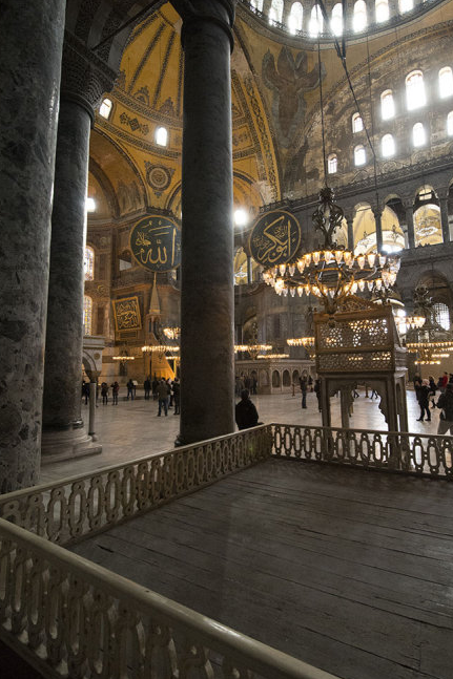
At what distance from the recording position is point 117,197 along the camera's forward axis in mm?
22437

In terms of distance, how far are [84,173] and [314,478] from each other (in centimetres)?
571

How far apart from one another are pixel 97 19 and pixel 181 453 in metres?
7.27

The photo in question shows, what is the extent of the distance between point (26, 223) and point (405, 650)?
129 inches

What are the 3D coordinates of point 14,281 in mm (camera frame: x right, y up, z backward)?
(-1460, 404, -2696)

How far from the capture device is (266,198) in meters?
22.2

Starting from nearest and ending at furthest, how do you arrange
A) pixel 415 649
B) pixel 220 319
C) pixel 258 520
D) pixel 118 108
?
pixel 415 649 → pixel 258 520 → pixel 220 319 → pixel 118 108

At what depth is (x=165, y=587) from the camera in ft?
6.95

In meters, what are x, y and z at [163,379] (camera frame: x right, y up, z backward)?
(-1.84, -1.16, -11.34)

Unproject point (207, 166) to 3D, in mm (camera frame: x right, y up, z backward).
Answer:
(-232, 2215, -4792)

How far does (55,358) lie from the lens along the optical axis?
5579 mm

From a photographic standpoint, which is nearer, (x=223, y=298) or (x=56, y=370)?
(x=223, y=298)

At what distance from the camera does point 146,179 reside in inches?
831

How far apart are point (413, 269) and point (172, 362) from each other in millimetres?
13659

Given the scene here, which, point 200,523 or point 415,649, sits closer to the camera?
point 415,649

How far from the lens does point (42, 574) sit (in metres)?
1.75

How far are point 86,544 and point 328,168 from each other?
22.3 meters

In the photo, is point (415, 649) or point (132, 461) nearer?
point (415, 649)

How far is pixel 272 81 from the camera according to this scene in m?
19.6

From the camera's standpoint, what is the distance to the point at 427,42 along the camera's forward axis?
1837 cm

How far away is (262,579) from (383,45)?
2524cm

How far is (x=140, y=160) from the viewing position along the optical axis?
20548 millimetres

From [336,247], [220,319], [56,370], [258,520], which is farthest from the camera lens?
[336,247]
